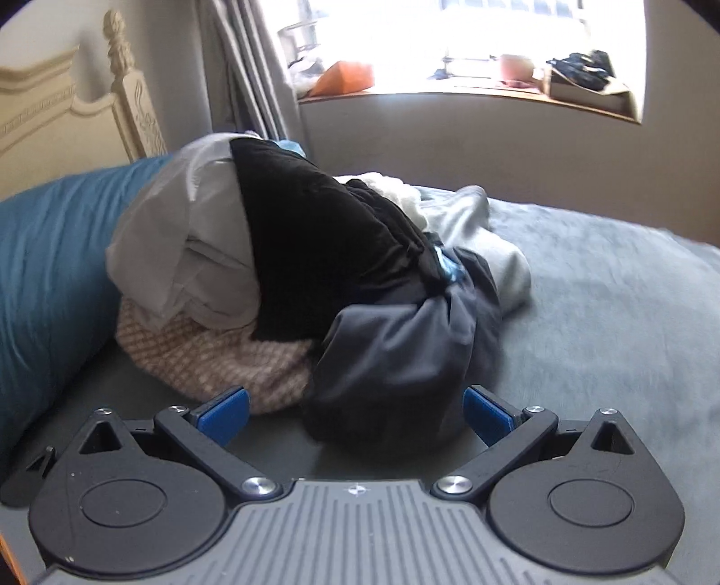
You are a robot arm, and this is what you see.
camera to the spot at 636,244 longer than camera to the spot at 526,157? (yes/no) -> No
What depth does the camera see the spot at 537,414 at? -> 8.3 cm
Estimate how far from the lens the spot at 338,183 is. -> 38.4 cm
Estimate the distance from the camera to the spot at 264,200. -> 34.8 cm
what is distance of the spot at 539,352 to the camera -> 32.2 cm
